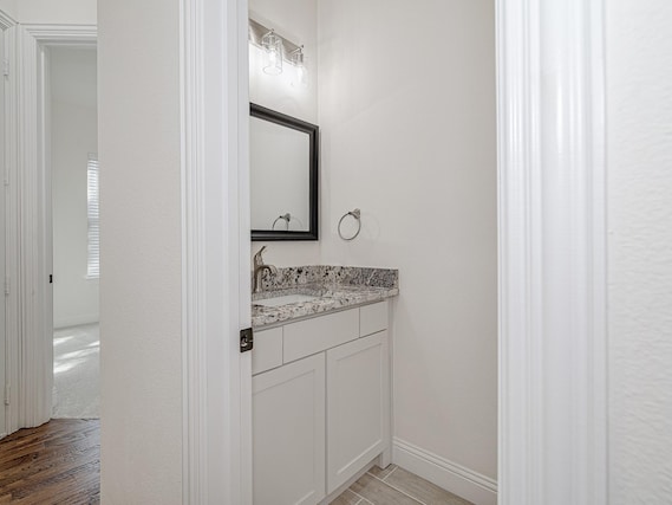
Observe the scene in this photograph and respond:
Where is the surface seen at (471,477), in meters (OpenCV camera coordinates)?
(0.63, 1.04, 1.69)

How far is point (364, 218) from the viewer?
2.10 metres

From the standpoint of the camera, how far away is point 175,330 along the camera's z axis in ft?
3.36

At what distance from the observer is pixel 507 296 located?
43 centimetres

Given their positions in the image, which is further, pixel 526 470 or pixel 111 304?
pixel 111 304

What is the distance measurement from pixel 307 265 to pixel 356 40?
135 cm

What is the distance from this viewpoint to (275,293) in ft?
6.44

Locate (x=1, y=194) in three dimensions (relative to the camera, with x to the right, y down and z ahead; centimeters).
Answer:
(-194, -34, 208)

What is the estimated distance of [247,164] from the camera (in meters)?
1.05

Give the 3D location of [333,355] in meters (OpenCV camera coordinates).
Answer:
(-0.01, 0.45, 1.60)

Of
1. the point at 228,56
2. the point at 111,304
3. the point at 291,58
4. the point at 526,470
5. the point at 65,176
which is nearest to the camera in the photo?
the point at 526,470

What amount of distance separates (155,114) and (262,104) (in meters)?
0.99

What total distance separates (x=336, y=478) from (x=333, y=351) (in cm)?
56

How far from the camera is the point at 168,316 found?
105 cm

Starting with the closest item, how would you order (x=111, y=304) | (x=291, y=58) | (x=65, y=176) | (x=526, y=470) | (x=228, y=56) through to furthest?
(x=526, y=470) < (x=228, y=56) < (x=111, y=304) < (x=291, y=58) < (x=65, y=176)

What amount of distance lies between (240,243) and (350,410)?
3.48 ft

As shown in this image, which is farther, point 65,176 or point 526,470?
point 65,176

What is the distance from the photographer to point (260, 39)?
6.54ft

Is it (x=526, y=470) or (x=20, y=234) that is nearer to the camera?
(x=526, y=470)

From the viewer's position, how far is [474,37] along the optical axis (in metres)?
1.68

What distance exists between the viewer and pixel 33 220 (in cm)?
219

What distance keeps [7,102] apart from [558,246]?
9.53 ft

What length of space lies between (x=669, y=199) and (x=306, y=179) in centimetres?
201
